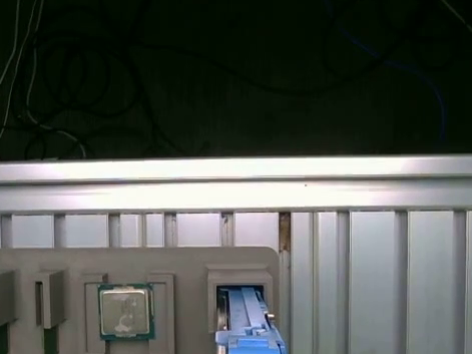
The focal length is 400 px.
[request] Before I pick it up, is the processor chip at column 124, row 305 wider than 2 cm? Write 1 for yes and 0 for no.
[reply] 1
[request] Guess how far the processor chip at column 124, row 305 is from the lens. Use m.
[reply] 0.261 m.
